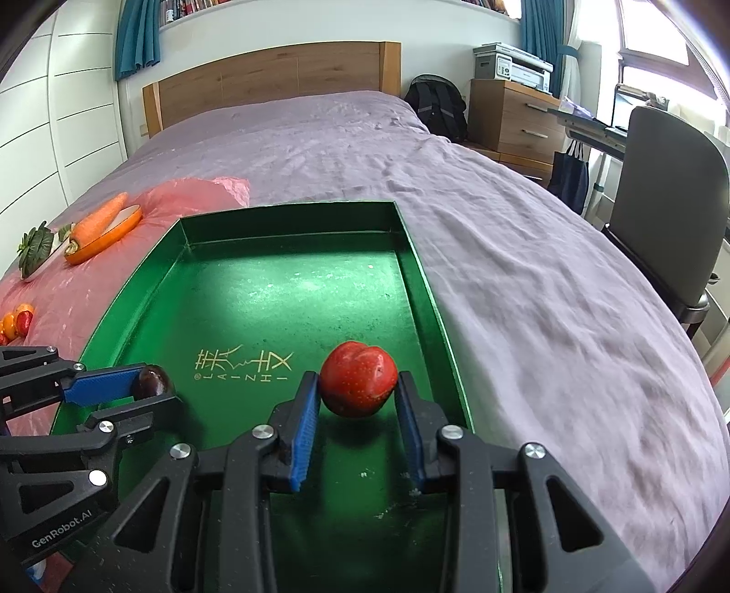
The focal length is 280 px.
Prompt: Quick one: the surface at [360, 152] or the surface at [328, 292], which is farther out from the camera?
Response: the surface at [360, 152]

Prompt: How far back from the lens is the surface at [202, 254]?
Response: around 9.6 in

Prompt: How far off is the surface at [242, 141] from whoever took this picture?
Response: around 28.4 in

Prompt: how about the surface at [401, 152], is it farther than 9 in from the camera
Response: yep

